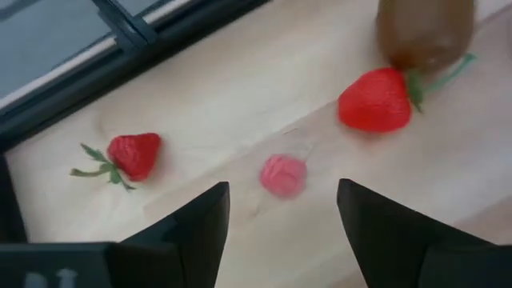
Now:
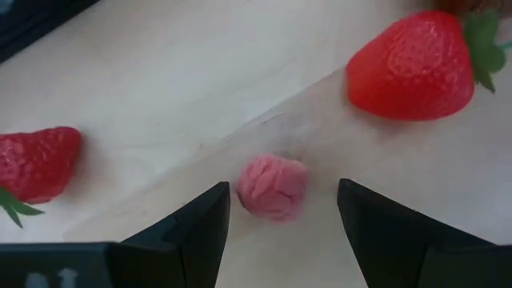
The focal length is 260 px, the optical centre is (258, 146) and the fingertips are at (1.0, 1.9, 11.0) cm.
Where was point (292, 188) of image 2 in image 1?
[296, 172]
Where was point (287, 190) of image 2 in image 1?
[292, 173]
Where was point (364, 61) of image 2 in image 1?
[348, 95]
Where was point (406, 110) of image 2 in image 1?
[372, 124]
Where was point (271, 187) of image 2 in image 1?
[282, 170]
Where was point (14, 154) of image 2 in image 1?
[130, 146]
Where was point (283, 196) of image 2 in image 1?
[290, 176]
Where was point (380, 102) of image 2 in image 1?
[358, 119]
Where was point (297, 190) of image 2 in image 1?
[299, 172]
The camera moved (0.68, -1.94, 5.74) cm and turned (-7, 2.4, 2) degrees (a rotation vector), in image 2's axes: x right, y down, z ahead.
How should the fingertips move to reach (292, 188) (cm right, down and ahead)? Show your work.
Same point in image 1: (296, 172)
Lens distortion: small
Corrected for the turn = (296, 172) rotated by (7, -2.4, -2) degrees = (285, 139)
Parallax in y = 139 − 188 = -49 px
Pixels from centre = 139 − 146 = -7 px
Depth = (focal length × move down − pixels from centre × move ahead) ÷ parallax = (260 × (-1.94) − (-7) × 5.74) ÷ (-49) = (-504.4 − (-40.18)) ÷ (-49) = -464.22 ÷ (-49) = 9.5 cm
Right of the camera = (x − centre x) × depth ÷ focal length = (292 − 258) × 9.5 ÷ 260 = 1.2 cm
Down from the camera = (y − centre y) × depth ÷ focal length = (188 − 146) × 9.5 ÷ 260 = 1.5 cm
From the fingertips = (right, down, depth) − fingertips = (1.2, 1.5, 9.5) − (1.0, 1.9, 11.0) = (0.2, -0.4, -1.5) cm
Would closing now pinch that exact spot? yes
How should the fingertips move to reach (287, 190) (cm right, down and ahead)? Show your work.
Same point in image 1: (292, 173)
Lens distortion: small
Corrected for the turn = (292, 173) rotated by (7, -2.4, -2) degrees = (281, 140)
Parallax in y = 140 − 190 = -50 px
Pixels from centre = 140 − 146 = -6 px
Depth = (focal length × move down − pixels from centre × move ahead) ÷ parallax = (260 × (-1.94) − (-6) × 5.74) ÷ (-50) = (-504.4 − (-34.44)) ÷ (-50) = -469.96 ÷ (-50) = 9.4 cm
Right of the camera = (x − centre x) × depth ÷ focal length = (287 − 258) × 9.4 ÷ 260 = 1.0 cm
Down from the camera = (y − centre y) × depth ÷ focal length = (190 − 146) × 9.4 ÷ 260 = 1.6 cm
From the fingertips = (right, down, depth) − fingertips = (1.0, 1.6, 9.4) − (1.0, 1.9, 11.0) = (0.0, -0.3, -1.6) cm
Would closing now pinch that exact spot? yes
